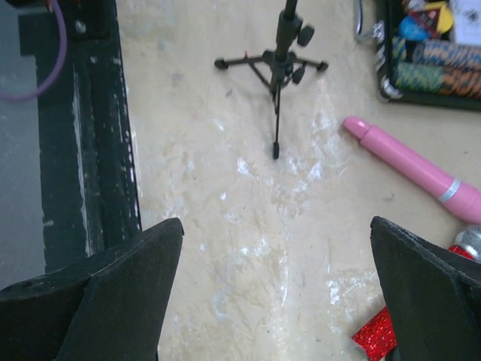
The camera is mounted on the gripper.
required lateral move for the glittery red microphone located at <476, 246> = right
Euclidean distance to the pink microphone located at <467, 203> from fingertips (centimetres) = 38
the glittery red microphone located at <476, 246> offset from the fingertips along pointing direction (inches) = 6
